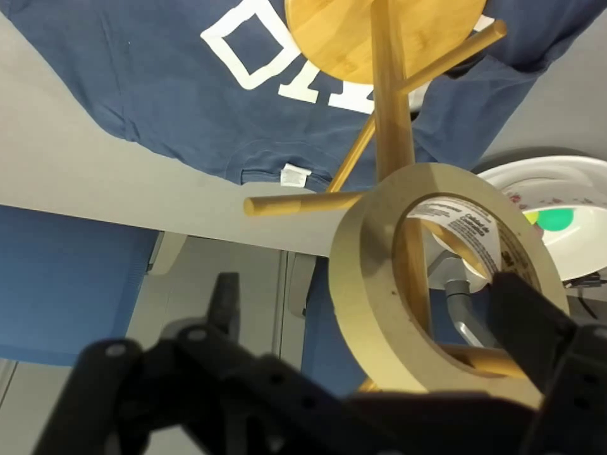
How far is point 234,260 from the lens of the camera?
5.771 feet

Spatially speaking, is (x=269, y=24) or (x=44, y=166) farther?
(x=44, y=166)

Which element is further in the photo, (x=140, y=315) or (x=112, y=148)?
(x=140, y=315)

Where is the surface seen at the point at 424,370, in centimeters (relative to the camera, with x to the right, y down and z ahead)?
(4.2, 5.0, 16.5)

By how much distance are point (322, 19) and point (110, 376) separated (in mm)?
369

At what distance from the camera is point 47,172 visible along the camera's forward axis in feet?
2.058

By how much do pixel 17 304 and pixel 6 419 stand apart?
2.583 ft

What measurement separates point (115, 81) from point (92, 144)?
12.2 centimetres

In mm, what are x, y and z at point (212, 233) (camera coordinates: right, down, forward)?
(-148, 10, 738)

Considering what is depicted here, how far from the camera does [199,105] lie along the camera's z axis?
1.662ft

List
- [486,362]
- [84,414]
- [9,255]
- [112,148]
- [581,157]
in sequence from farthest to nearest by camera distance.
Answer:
1. [9,255]
2. [112,148]
3. [581,157]
4. [486,362]
5. [84,414]

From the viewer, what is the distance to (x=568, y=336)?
12.7cm

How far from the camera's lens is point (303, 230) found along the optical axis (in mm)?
714

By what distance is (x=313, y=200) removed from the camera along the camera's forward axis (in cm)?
29.8

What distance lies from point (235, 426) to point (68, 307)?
91.8 centimetres

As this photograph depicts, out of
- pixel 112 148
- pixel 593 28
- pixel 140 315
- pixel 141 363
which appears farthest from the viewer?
pixel 140 315

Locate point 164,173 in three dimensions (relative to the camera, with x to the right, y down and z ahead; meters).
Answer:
(-0.188, -0.073, 0.616)

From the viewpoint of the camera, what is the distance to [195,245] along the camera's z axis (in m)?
1.750

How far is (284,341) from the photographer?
1651 mm

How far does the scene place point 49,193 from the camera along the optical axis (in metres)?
0.671

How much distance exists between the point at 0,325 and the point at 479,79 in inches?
35.42

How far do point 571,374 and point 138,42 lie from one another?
18.10 inches
